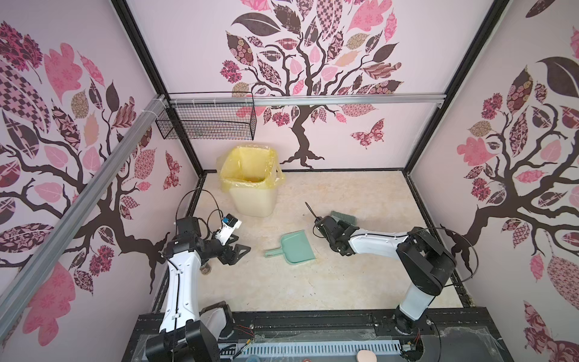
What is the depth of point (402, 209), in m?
1.072
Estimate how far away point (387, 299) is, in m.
0.815
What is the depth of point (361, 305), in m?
0.803
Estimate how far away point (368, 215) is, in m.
1.060
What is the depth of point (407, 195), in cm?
112.5
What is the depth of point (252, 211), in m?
1.034
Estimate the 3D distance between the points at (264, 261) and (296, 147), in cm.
60.4
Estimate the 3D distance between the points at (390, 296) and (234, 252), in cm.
60.1
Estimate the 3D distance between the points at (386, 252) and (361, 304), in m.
0.358
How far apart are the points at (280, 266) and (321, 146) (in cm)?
64.8
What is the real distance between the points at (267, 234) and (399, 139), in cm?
83.7
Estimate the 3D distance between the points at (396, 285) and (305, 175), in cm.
67.3
